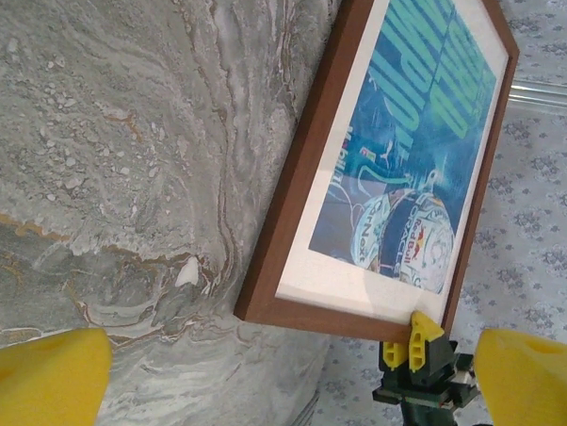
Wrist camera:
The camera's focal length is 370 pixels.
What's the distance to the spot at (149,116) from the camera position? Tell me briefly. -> Looks like 152 millimeters.
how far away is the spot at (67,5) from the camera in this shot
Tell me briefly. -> I'd say 111 millimeters.
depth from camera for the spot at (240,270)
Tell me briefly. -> Somewhere near 274 millimeters.
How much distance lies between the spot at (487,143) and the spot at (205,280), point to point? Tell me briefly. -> My estimate is 433 millimeters.
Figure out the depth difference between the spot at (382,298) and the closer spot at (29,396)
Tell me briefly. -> Roughly 319 millimeters farther from the camera.
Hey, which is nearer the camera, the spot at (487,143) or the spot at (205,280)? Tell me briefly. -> The spot at (205,280) is in front.
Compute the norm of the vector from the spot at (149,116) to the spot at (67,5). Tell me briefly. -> approx 49 millimeters
